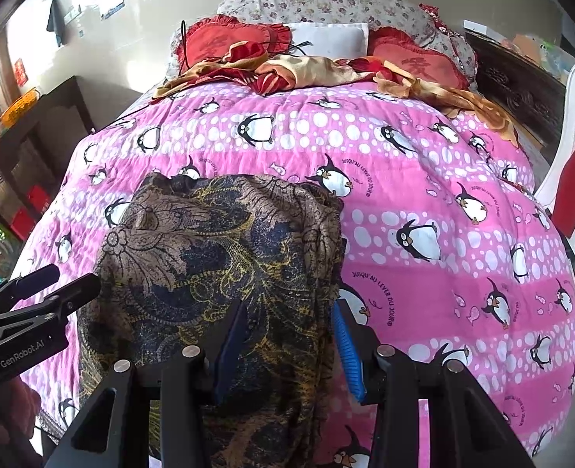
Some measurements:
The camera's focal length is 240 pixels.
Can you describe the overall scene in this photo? A bed with a bright, patterned cover fills most of the view, with a dark cloth spread on top of it. Pillows and a shiny gold and red fabric lie toward the far end. Black robotic gripper parts reach in from the bottom and left edges.
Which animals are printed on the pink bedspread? Penguins
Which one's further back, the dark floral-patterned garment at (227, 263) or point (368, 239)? My answer is point (368, 239).
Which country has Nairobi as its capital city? Kenya
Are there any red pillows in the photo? Yes, there are red pillows at the far end of the bed.
